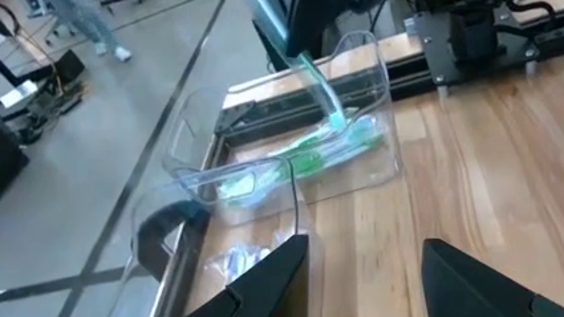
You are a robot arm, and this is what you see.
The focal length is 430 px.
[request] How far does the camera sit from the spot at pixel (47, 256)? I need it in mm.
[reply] 2274 mm
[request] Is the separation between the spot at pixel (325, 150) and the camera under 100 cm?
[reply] yes
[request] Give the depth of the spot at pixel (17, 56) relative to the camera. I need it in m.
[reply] 4.152 m
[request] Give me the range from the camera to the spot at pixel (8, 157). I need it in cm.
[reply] 320.0 cm
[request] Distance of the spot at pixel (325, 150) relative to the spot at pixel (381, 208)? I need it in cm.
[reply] 10.8 cm
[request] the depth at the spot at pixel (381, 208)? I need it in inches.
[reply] 17.2 in
